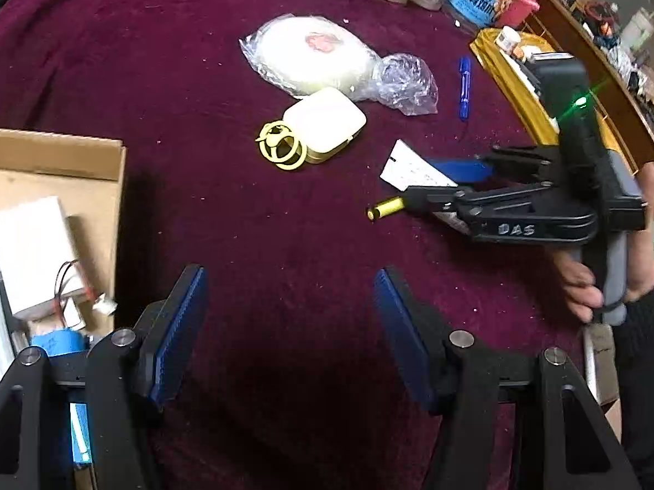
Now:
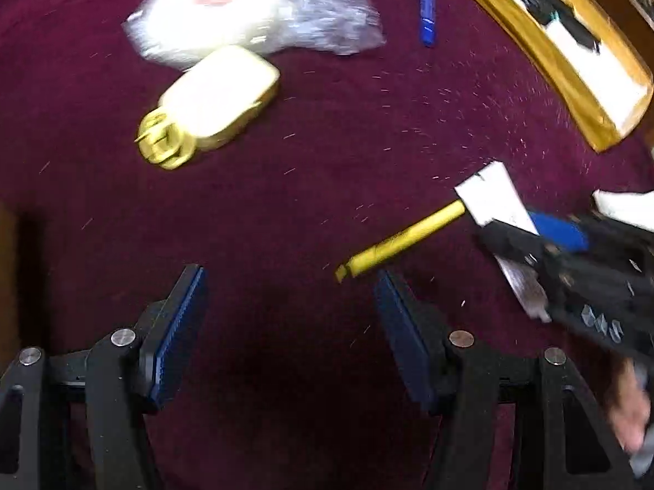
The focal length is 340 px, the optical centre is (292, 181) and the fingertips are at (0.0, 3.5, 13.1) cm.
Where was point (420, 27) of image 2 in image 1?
[459, 104]
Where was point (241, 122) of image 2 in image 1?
[338, 149]
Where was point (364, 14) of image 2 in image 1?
[426, 87]
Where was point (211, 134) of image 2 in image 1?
[321, 151]
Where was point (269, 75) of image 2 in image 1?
[361, 118]
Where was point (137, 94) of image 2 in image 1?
[250, 104]
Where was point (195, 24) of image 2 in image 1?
[304, 61]
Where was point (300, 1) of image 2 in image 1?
[380, 65]
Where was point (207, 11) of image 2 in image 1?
[315, 54]
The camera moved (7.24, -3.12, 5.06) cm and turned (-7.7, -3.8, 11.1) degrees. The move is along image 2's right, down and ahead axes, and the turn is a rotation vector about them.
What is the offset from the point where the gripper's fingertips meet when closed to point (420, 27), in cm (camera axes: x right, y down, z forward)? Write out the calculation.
Same point in image 1: (459, 104)
Lens distortion: too large to triangulate
Depth ~ 27.4 cm
Right of the camera ~ 11.8 cm
Down from the camera ~ -14.2 cm
Offset = (right, down, depth) - fingertips = (11.8, -14.2, 27.4) - (0.0, 3.5, 13.1) = (11.8, -17.7, 14.3) cm
If I closed now, would that point be between the fingertips? no
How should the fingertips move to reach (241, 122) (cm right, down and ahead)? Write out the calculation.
Same point in image 1: (338, 149)
Lens distortion: small
With the camera's turn undone = (338, 149) rotated by (7.7, 3.8, -11.1) degrees = (351, 91)
Disparity in x = 351 - 241 = 110 px
Pixels from centre = 351 - 292 = 59 px
Depth = (focal length * move right - pixels from centre * move ahead) / disparity = (340 * 7.24 - 59 * 5.06) / 110 = (2461.6 - 298.54) / 110 = 2163.06 / 110 = 19.7 cm
Right of the camera = (x - centre x) * depth / focal length = (241 - 292) * 19.7 / 340 = -3.0 cm
Down from the camera = (y - centre y) * depth / focal length = (122 - 181) * 19.7 / 340 = -3.4 cm
Offset = (right, down, depth) - fingertips = (-3.0, -3.4, 19.7) - (0.0, 3.5, 13.1) = (-3.0, -6.9, 6.6) cm
If I closed now, would that point be between the fingertips? no
